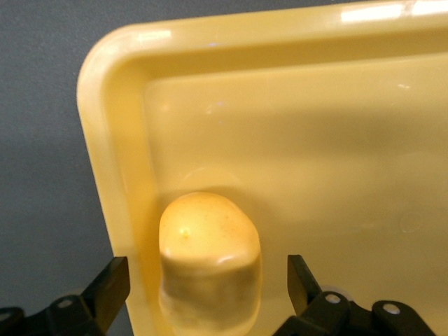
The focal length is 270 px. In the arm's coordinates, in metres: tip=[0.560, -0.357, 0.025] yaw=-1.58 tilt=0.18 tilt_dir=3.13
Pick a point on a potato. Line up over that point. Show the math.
Potato: at (208, 270)
Spot straight below the gripper: (209, 273)
Offset right in the image ≈ 0.001 m
Offset up in the image ≈ 0.014 m
Image right, in the arm's axes = (cos(yaw), sin(yaw)) = (cos(-1.58), sin(-1.58)) = (-0.009, -1.000)
Image up, in the arm's axes = (-sin(yaw), cos(yaw)) = (1.000, -0.009)
Move = offset right × image right + offset up × image up = 0.001 × (-0.009, -1.000) + 0.014 × (1.000, -0.009) = (0.014, -0.001) m
New position = tip + move = (0.560, -0.357) + (0.014, -0.001) = (0.574, -0.358) m
Distance to move = √(0.014² + (-0.001)²) = 0.014 m
Lined up before moving (within 0.02 m)? 0.014 < 0.02, so yes
